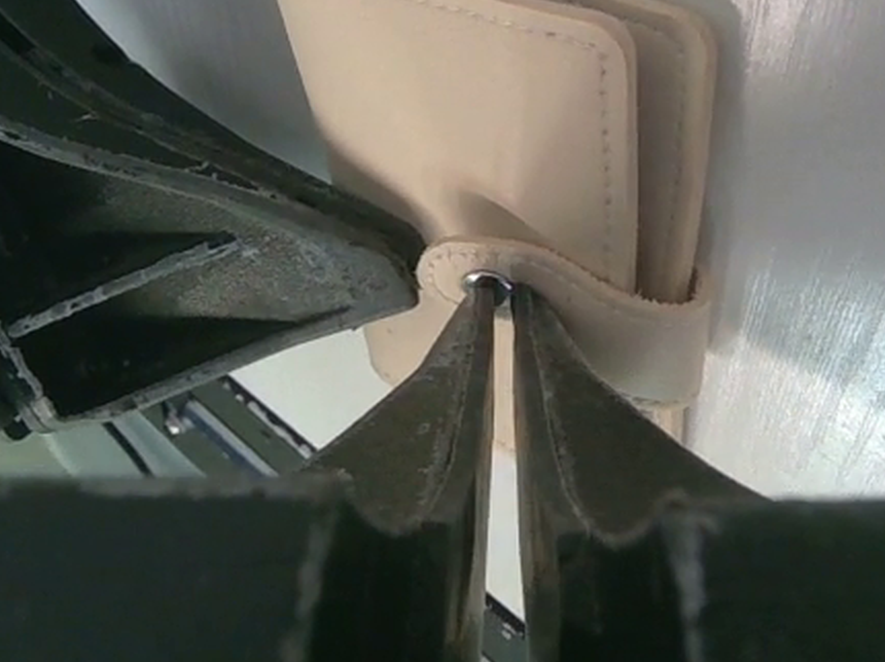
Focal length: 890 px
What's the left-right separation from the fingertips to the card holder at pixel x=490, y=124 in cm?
left: 0.2 centimeters
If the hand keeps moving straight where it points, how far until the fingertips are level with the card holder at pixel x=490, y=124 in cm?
roughly 1.2 centimeters
